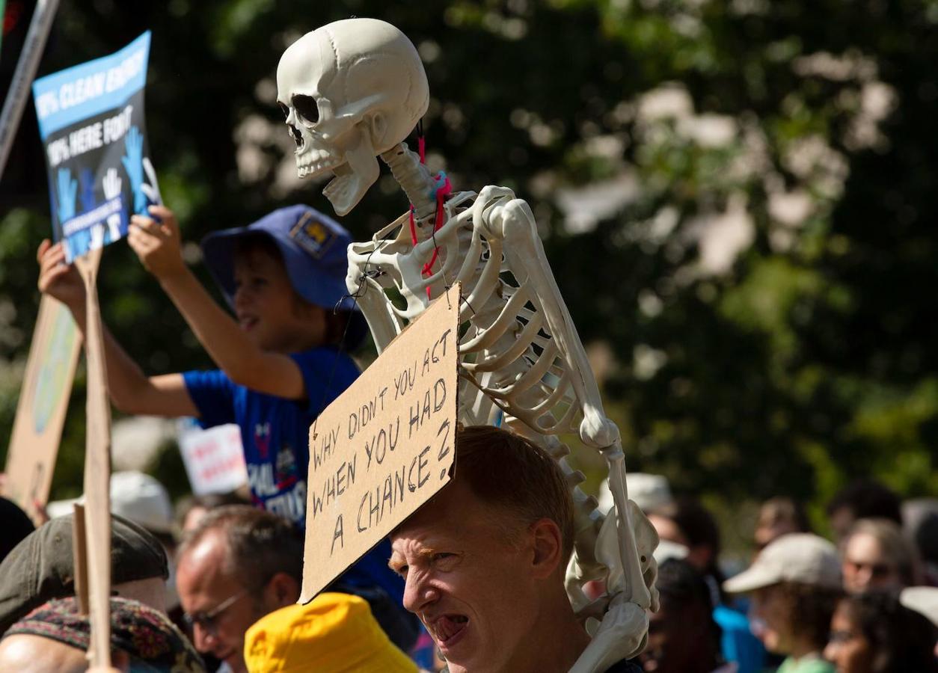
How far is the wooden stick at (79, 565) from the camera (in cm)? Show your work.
Endpoints: (78, 503), (82, 614)
True span ≈ 20.6 cm
Span in the image = √((82 - 78)² + (614 - 503)²) = 111 px
Focal length ≈ 3190 px
Depth = focal length × true span / span in the image = 3190 × 20.6 / 111 = 592.0 cm
